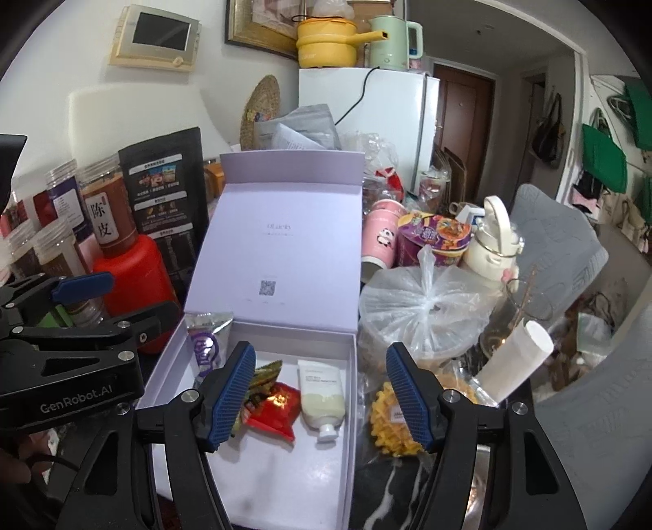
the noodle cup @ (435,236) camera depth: 372 mm.
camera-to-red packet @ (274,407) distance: 227 mm.
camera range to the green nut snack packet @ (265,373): 234 mm.
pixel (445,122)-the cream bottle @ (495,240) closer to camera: The cream bottle @ (495,240).
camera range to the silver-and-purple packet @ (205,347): 251 mm.
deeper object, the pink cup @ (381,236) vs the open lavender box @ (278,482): The pink cup.
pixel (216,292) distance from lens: 299 mm.
